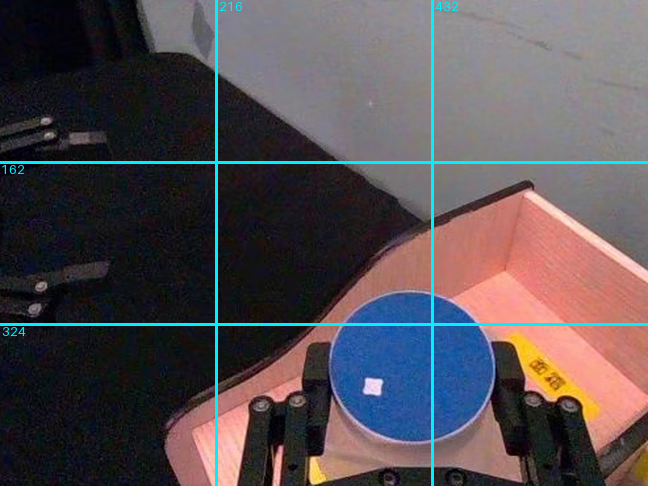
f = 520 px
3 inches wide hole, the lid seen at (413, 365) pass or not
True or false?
true
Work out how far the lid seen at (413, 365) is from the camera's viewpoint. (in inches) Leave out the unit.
6
